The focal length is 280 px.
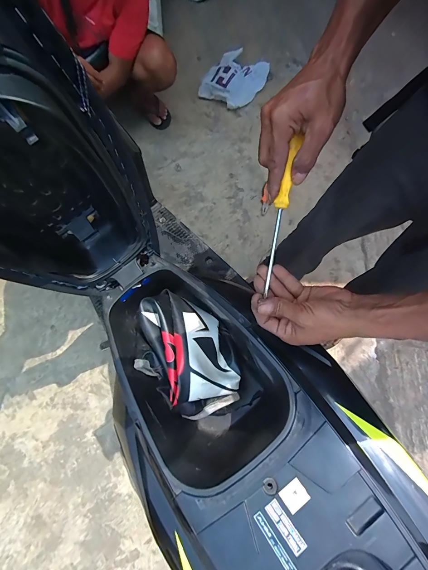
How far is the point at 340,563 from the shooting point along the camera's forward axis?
0.315 meters

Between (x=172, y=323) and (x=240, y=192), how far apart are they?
0.891m

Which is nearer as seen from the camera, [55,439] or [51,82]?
[51,82]

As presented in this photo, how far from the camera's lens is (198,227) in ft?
3.848

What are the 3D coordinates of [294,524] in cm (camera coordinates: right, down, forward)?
(9.5, 28.2, 32.7)

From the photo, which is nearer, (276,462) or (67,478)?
(276,462)

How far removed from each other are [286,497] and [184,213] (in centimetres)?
103.4

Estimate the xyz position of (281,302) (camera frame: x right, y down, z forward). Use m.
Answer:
(0.088, 0.023, 0.363)

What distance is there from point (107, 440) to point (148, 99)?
1.341m

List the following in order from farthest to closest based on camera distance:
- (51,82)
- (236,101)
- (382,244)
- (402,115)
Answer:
1. (236,101)
2. (382,244)
3. (402,115)
4. (51,82)

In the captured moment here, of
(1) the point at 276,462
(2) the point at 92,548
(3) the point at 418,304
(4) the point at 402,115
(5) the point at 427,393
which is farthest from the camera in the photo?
(5) the point at 427,393

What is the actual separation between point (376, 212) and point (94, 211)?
56.9 cm

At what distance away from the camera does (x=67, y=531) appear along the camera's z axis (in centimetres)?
86.1

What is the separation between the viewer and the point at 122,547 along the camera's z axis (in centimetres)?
85.9

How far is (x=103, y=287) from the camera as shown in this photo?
556 millimetres

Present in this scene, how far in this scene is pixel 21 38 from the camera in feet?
0.795

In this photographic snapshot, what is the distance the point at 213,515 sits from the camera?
35.0cm

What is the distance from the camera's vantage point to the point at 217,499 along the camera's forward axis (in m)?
0.356

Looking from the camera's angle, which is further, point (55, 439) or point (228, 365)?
point (55, 439)

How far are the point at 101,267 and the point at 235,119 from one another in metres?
1.151

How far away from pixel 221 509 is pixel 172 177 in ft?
3.881

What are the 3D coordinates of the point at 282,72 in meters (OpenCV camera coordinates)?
(0.349, -1.082, 1.415)

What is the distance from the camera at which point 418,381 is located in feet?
3.366
